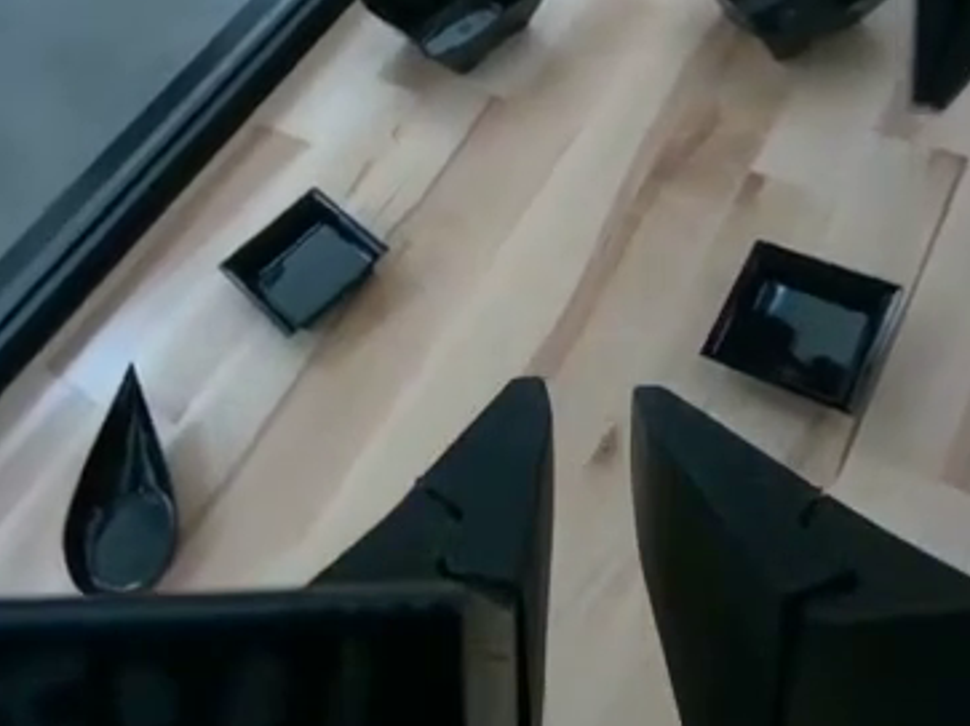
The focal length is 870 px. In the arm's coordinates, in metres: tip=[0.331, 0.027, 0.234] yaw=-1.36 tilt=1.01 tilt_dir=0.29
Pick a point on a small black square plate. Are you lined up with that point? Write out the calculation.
Small black square plate: pixel (805, 326)
Where the gripper would land if it went straight down: below the image
Offset right in the image ≈ 0.082 m
Offset up in the image ≈ 0.146 m
Image right, in the arm's axes = (cos(yaw), sin(yaw)) = (cos(-1.36), sin(-1.36)) = (0.209, -0.978)
Image up, in the arm's axes = (-sin(yaw), cos(yaw)) = (0.978, 0.209)
Move = offset right × image right + offset up × image up = 0.082 × (0.209, -0.978) + 0.146 × (0.978, 0.209) = (0.160, -0.050) m
Goal = tip + move = (0.331, 0.027) + (0.160, -0.050) = (0.491, -0.023) m
Distance to move = √(0.160² + (-0.050)²) = 0.168 m
Lined up (within 0.02 m)? 0.168 ≥ 0.02, so no
